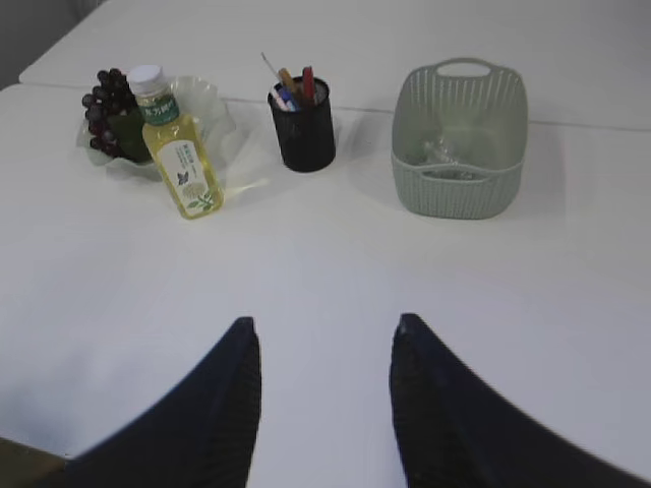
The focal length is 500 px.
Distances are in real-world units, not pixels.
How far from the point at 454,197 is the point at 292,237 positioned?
0.665 ft

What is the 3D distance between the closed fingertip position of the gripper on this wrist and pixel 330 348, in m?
0.410

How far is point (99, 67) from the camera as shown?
988 millimetres

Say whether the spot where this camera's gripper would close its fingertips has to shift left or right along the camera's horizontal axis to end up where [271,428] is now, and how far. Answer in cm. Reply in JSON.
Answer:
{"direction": "left", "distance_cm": 5.2}

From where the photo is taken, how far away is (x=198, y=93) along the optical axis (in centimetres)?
80.5

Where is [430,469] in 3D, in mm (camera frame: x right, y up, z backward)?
(18, -42, -86)

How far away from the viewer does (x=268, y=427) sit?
0.472m

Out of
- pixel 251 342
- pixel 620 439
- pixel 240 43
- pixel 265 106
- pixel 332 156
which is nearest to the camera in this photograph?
pixel 251 342

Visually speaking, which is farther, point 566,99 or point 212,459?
point 566,99

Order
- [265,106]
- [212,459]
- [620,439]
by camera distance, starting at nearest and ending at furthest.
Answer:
[212,459] → [620,439] → [265,106]

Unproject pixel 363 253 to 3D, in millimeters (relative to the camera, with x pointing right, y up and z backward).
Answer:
(43, -35, -595)

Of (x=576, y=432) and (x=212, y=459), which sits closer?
(x=212, y=459)

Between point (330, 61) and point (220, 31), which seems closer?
point (330, 61)

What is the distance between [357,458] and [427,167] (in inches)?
11.85

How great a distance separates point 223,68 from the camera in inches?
36.46

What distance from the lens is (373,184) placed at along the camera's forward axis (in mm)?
670

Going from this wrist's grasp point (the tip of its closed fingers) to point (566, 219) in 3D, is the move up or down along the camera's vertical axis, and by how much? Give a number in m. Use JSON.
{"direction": "up", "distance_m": 0.032}

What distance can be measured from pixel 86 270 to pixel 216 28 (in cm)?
61.6

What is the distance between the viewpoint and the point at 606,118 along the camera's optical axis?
69.6 cm

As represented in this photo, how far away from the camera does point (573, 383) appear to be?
46.3 cm

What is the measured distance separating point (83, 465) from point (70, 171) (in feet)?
2.651

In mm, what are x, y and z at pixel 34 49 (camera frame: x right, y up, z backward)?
(-871, 521, -1491)

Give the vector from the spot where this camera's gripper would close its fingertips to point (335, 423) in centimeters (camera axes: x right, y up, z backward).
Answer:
(0.8, -16.0, -34.5)

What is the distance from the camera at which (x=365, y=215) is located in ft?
2.087

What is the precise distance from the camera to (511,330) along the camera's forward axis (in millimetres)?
505

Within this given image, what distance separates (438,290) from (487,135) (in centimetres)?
26.8

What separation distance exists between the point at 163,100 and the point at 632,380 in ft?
1.787
